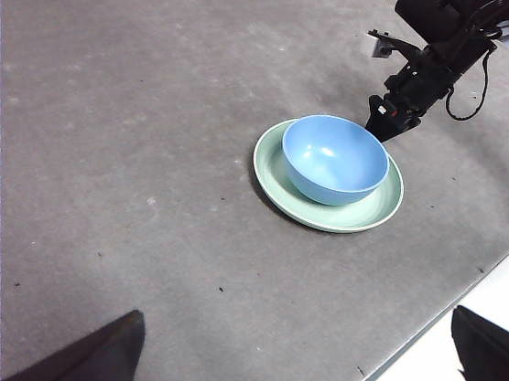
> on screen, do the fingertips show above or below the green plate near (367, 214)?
In the image, the fingertips are below the green plate near (367, 214).
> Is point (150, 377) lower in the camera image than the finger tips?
Yes.
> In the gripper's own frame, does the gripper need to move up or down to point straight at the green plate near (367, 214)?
You'd move down.
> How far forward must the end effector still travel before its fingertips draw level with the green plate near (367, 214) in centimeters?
About 39.3cm along the axis.
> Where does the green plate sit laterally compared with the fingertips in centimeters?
My estimate is 8.5cm right.
